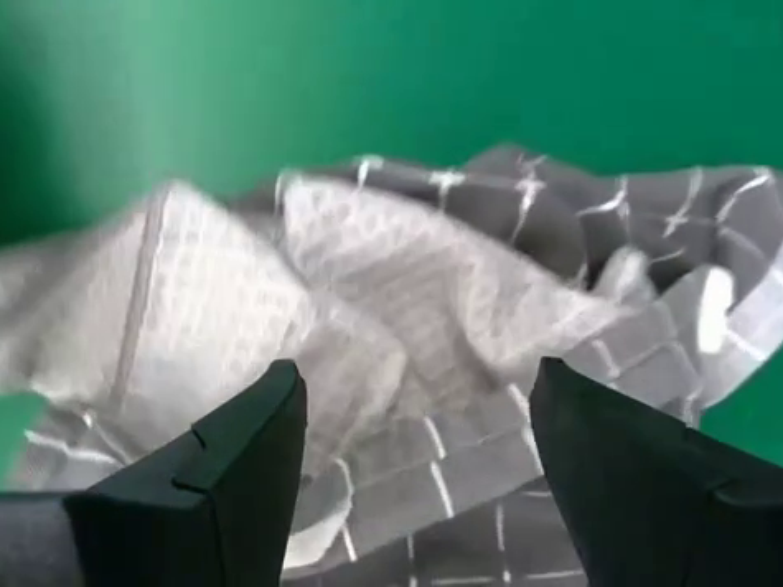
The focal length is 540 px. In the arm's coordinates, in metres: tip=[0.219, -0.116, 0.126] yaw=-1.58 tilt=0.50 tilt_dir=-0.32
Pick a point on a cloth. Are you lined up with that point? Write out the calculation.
Cloth: pixel (496, 307)
Going straight down, the gripper lands at: (366, 378)
Offset right in the picture ≈ 0.044 m
Offset up in the picture ≈ 0.023 m
Picture right, in the arm's axes = (cos(yaw), sin(yaw)) = (cos(-1.58), sin(-1.58)) = (-0.009, -1.000)
Picture up, in the arm's axes = (-sin(yaw), cos(yaw)) = (1.000, -0.009)
Move = offset right · picture right + offset up · picture up = 0.044 · (-0.009, -1.000) + 0.023 · (1.000, -0.009) = (0.023, -0.044) m
Goal = tip + move = (0.219, -0.116) + (0.023, -0.044) = (0.242, -0.160) m
Length of the move = √(0.023² + (-0.044)²) = 0.050 m
Lined up (within 0.02 m)? 0.050 ≥ 0.02, so no
